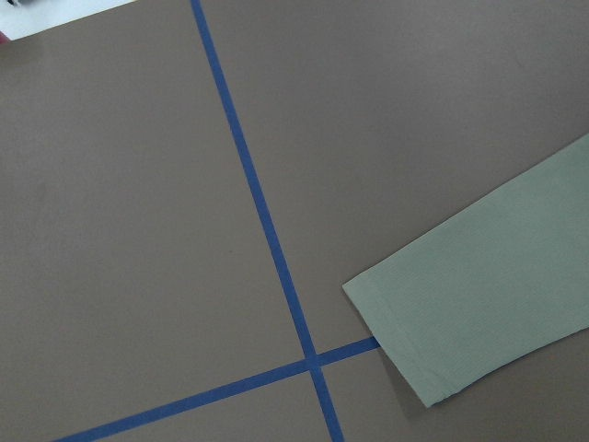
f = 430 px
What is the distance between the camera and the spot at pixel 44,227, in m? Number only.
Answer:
0.361
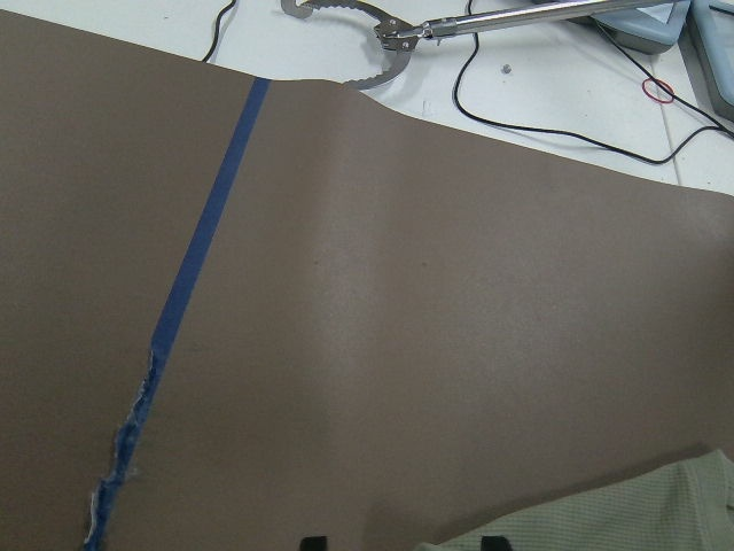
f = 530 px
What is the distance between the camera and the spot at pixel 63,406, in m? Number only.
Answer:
0.225
